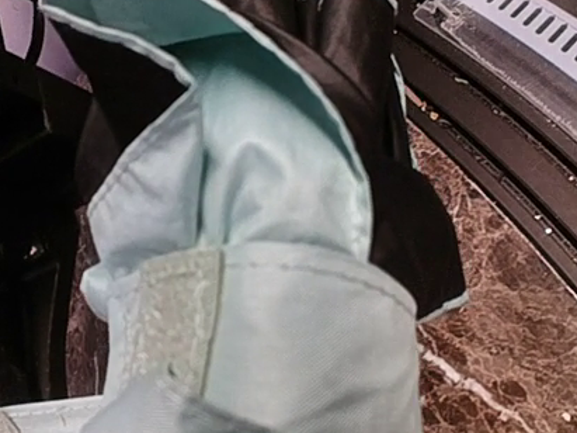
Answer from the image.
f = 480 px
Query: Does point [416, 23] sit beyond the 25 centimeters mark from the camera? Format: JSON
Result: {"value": true}
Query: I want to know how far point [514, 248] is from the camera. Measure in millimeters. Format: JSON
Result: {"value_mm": 240}
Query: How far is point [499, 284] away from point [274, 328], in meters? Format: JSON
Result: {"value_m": 0.218}
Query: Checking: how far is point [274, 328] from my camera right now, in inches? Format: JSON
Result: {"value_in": 2.2}
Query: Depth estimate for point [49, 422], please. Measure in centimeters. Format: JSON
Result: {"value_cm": 10.4}
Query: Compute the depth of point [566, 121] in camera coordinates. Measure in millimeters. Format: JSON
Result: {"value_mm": 240}
